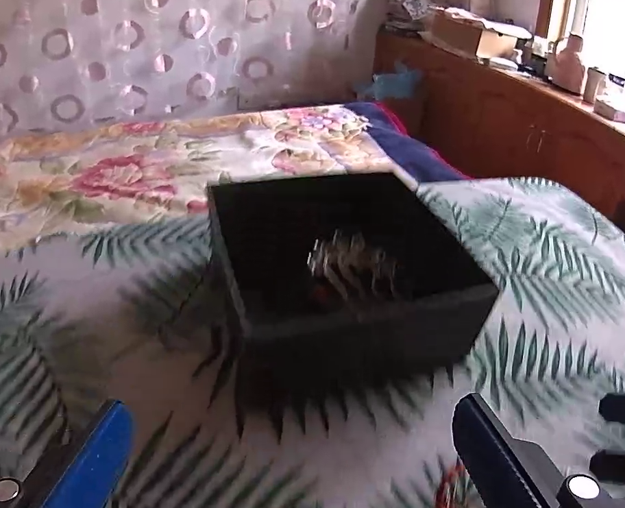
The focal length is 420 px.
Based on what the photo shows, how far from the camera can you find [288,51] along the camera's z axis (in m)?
1.924

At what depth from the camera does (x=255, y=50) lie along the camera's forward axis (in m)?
1.872

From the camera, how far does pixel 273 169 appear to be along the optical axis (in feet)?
3.424

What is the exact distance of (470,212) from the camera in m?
0.364

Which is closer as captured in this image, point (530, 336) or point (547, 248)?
point (530, 336)

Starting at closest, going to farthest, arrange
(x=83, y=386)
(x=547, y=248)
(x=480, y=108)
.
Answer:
(x=83, y=386) → (x=547, y=248) → (x=480, y=108)

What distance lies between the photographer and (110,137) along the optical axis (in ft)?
3.799

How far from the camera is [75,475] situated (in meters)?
0.069

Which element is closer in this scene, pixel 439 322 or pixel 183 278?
pixel 439 322

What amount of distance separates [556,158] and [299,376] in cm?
145.1

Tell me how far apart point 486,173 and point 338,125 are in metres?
0.688

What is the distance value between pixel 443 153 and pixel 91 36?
1671 mm

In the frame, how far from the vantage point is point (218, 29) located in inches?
68.85

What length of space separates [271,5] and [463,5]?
953mm

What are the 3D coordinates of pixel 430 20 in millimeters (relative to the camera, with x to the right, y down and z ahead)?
(564, -1117, 1733)

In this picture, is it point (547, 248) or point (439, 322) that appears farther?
point (547, 248)

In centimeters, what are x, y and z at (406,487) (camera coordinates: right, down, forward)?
(4.3, 10.4, 16.5)

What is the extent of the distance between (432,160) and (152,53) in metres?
1.359

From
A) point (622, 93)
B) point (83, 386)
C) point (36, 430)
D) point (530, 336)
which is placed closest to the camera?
point (36, 430)

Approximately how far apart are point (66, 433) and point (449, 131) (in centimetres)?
185.3

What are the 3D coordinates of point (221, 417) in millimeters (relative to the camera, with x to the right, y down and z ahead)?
(-43, 78, 188)

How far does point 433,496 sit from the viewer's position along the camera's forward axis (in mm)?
162

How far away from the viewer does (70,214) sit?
2.669ft
